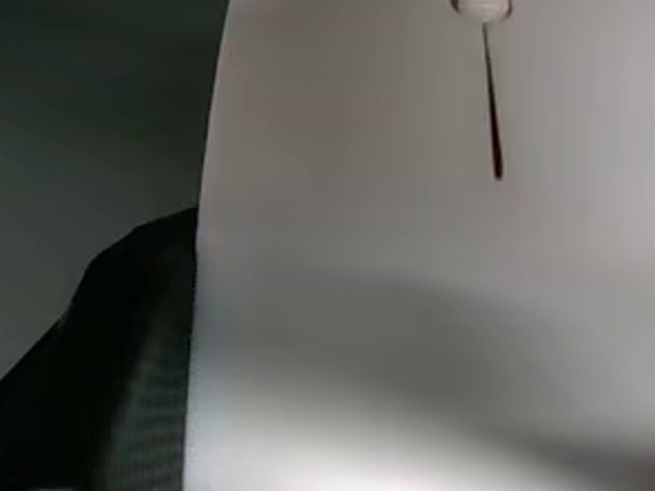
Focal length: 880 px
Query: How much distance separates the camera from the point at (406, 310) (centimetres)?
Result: 7.8cm
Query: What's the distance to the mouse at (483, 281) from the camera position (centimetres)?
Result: 7.9cm
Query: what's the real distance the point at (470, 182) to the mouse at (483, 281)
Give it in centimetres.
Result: 1.0cm
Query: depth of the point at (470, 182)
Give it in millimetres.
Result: 84mm
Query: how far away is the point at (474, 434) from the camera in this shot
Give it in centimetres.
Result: 7.4cm
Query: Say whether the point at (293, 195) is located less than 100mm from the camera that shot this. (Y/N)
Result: Y
